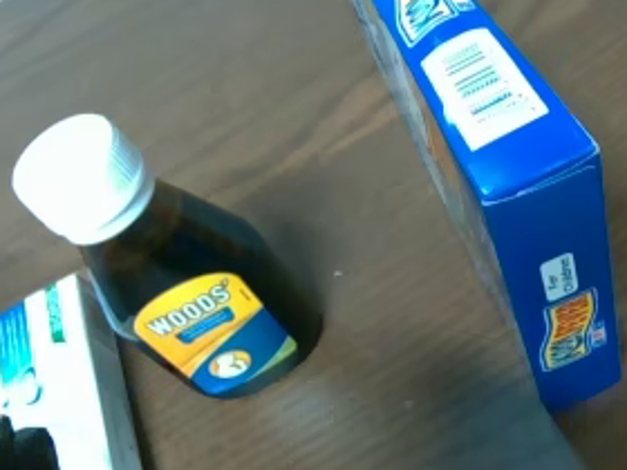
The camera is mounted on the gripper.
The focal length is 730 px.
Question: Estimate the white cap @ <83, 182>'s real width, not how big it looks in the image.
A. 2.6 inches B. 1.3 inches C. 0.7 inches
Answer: B.

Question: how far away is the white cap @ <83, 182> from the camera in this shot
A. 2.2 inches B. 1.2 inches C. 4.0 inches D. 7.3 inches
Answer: D.

